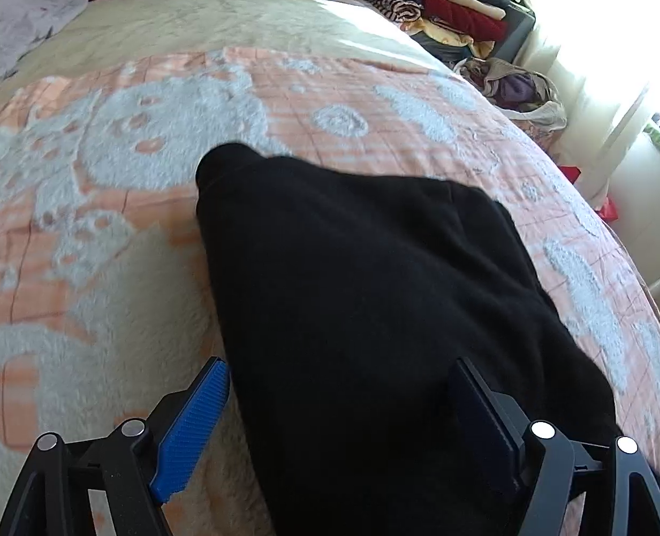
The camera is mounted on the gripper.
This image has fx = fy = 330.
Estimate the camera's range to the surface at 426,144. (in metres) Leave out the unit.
0.340
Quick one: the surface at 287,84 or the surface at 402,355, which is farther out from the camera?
surface at 287,84
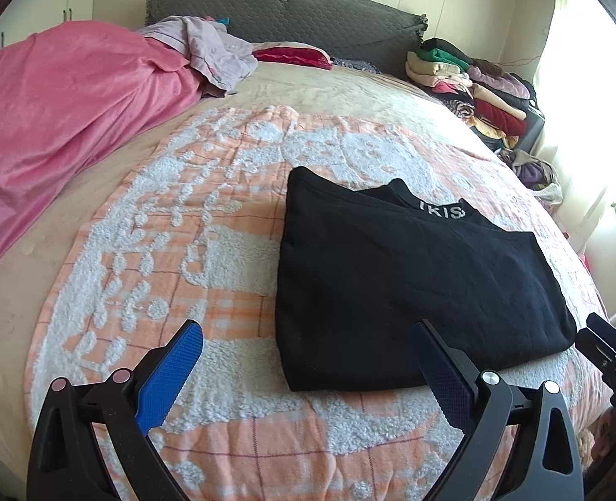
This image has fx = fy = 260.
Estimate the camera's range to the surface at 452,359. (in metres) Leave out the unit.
0.075
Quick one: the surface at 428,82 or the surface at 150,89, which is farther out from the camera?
surface at 428,82
